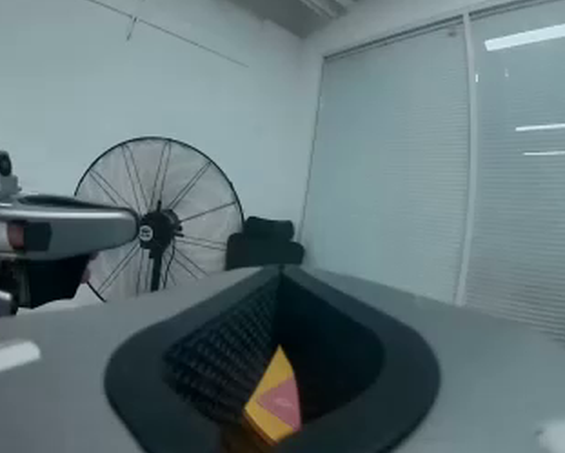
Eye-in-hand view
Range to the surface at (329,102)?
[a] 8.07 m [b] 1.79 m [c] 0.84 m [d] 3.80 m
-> [b]
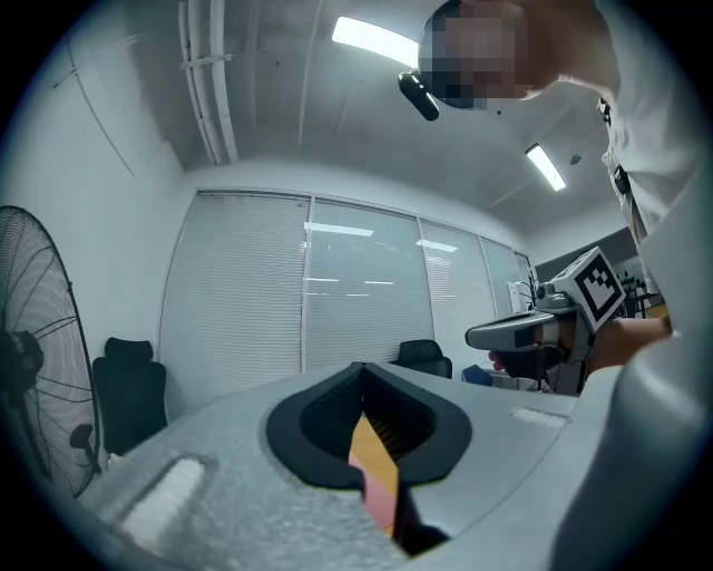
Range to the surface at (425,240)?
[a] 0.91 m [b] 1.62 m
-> [b]
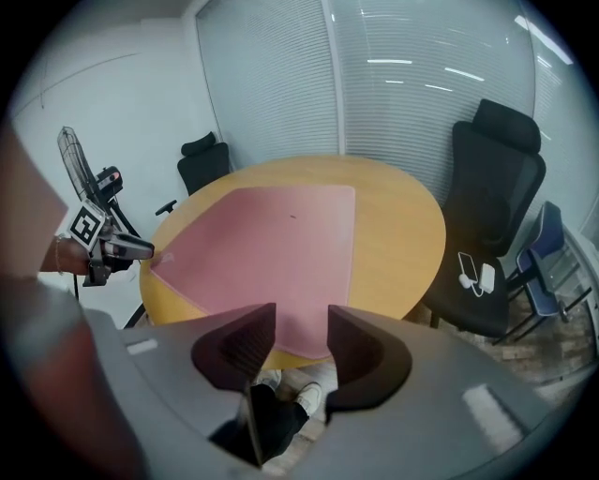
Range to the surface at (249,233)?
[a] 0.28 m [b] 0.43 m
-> [a]
